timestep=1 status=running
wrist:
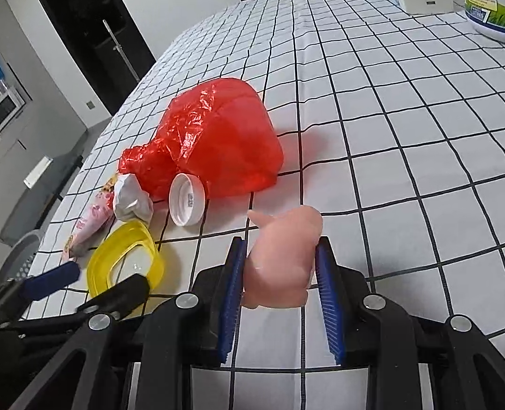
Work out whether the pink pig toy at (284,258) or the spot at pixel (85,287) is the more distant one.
spot at pixel (85,287)
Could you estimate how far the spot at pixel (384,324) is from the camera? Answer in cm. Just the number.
6.6
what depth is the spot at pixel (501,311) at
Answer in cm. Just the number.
9.8
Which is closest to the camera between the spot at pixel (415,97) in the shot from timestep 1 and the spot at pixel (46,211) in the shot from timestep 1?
spot at pixel (415,97) in the shot from timestep 1
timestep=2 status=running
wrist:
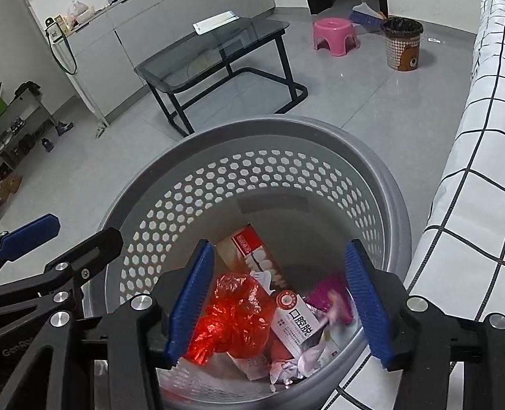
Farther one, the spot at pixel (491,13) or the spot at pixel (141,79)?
spot at pixel (141,79)
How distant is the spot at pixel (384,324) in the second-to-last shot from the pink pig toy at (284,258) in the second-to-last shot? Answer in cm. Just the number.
4.9
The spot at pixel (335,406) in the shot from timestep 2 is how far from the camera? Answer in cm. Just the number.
9.8
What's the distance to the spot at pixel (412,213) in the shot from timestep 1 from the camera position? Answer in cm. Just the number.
15.6
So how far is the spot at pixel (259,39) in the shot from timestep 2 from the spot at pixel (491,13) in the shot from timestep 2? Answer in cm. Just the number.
104.7
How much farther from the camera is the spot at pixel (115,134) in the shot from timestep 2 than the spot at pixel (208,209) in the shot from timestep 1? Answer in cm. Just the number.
171.0
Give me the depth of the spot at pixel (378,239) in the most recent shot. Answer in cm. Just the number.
19.3
